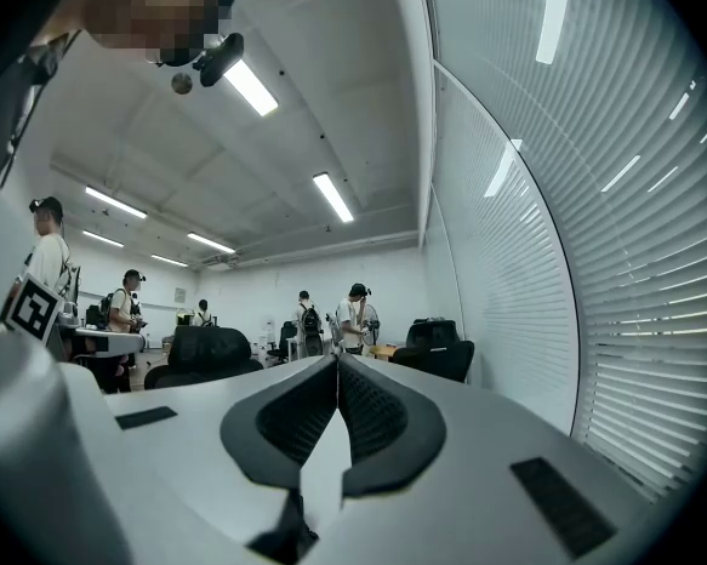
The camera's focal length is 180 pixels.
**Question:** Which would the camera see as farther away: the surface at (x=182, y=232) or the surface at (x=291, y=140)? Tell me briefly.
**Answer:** That would be the surface at (x=182, y=232).

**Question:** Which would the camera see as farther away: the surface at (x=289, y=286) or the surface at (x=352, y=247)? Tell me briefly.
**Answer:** That would be the surface at (x=289, y=286).

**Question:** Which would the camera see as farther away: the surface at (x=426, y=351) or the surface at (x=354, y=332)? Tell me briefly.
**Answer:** That would be the surface at (x=354, y=332).

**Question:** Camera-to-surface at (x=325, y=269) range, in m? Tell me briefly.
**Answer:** Roughly 4.32 m.

